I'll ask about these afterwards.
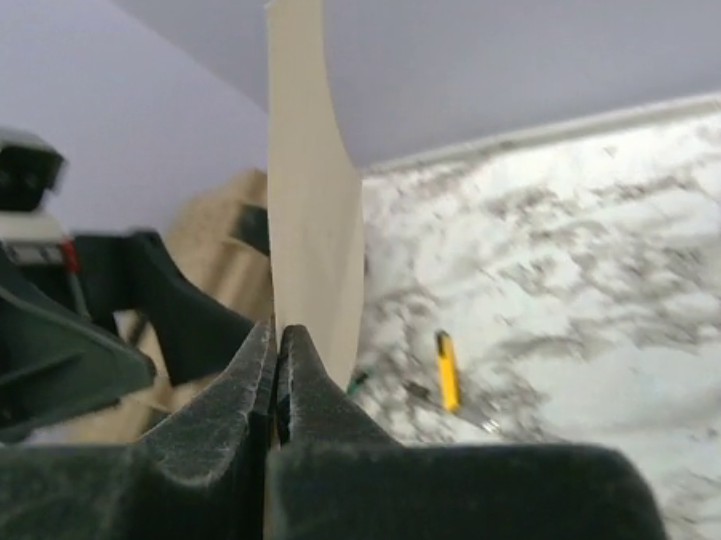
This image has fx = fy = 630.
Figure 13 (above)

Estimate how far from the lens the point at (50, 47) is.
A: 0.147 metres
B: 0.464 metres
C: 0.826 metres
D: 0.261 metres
C
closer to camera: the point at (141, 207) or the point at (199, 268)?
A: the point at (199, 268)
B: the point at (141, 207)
A
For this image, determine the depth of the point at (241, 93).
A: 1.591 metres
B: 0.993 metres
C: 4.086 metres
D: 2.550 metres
B
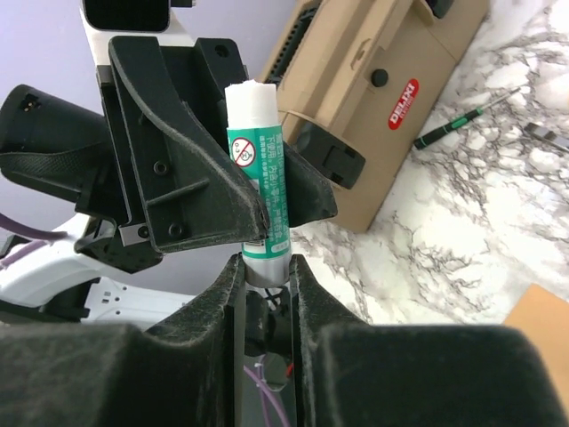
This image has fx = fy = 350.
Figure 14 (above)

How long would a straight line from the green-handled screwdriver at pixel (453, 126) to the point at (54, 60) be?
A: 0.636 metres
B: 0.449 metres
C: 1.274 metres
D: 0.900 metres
A
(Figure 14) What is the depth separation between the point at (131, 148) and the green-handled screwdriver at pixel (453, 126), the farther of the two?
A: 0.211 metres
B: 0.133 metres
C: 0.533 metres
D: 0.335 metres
D
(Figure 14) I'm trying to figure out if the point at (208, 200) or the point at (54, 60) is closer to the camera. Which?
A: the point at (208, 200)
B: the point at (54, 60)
A
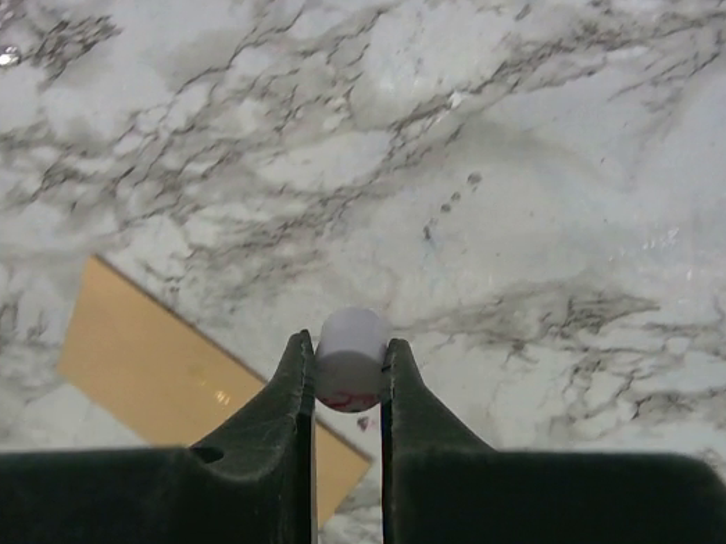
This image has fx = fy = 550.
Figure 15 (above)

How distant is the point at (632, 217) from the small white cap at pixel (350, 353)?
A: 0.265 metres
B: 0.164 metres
B
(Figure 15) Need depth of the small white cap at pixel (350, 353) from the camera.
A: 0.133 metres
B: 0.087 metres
A
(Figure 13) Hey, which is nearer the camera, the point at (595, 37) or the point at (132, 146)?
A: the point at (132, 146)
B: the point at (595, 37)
B
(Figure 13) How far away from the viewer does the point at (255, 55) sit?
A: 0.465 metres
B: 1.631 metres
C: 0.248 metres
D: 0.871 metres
D
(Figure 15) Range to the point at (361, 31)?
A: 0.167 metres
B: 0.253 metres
B
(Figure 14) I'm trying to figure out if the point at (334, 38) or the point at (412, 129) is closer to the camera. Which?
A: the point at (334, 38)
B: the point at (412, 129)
A
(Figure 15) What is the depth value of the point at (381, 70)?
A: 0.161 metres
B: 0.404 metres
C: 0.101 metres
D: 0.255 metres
D
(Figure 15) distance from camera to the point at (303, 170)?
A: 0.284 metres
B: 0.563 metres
A
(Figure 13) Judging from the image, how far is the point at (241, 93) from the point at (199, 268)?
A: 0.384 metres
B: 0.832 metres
A
